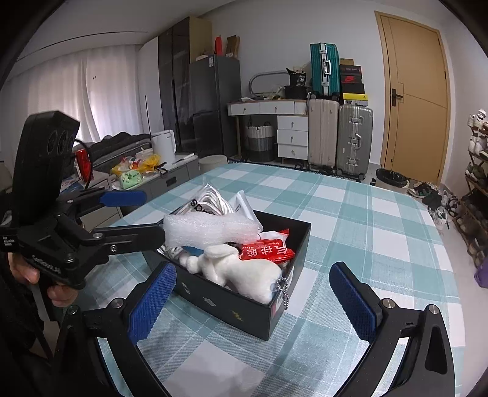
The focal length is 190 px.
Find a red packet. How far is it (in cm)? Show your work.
Pixel: (268, 252)
Opposite edges: (239, 252), (294, 251)
Apparent span = √((294 − 239)² + (252 − 251)²) = 55 px
True span ≈ 5.4 cm
Distance = focal length × true span / apparent span = 190 × 5.4 / 55 = 18.7 cm
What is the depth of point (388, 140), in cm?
176.6
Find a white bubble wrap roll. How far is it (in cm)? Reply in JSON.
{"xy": [209, 228], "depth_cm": 16.3}
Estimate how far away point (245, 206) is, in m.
0.238
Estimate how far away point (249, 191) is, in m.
0.496
